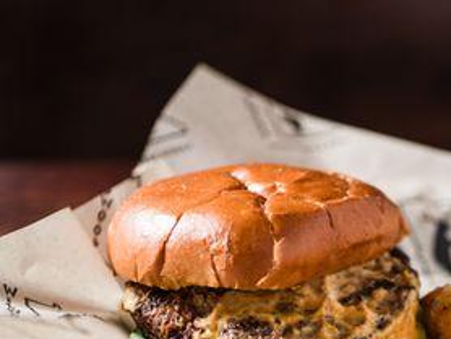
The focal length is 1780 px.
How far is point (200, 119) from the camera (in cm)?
82.1
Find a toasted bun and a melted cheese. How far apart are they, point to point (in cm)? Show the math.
Toasted bun: pixel (250, 229), depth ≈ 65.3 cm
Melted cheese: pixel (323, 338), depth ≈ 67.1 cm
Offset in the image plane ≈ 4.8 cm
Depth offset = 67.1 − 65.3 = 1.8 cm
Straight-line distance = √(offset in the image plane² + depth offset²) = √(4.8² + 1.8²) = 5.1 cm
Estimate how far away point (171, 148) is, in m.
0.805
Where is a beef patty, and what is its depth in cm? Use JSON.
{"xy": [276, 318], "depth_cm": 67.3}
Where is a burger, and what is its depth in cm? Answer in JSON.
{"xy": [270, 291], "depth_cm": 67.9}
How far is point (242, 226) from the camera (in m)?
0.653
